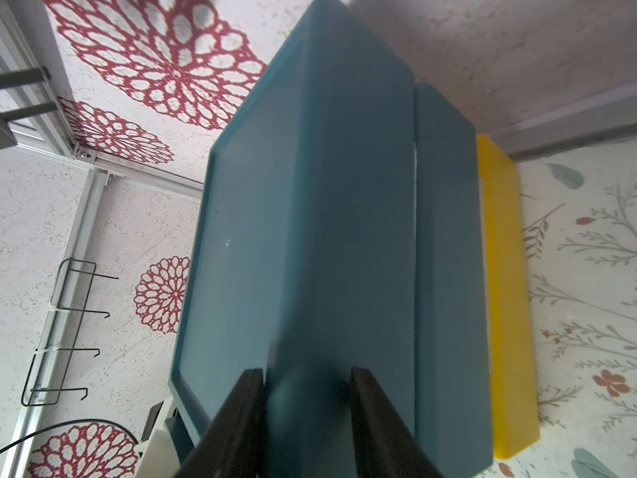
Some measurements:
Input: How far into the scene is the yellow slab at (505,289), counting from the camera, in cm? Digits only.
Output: 19.0
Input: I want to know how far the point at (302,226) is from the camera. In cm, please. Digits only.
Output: 9.4
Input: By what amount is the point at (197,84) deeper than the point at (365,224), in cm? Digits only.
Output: 18.1
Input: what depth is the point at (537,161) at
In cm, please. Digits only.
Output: 23.9
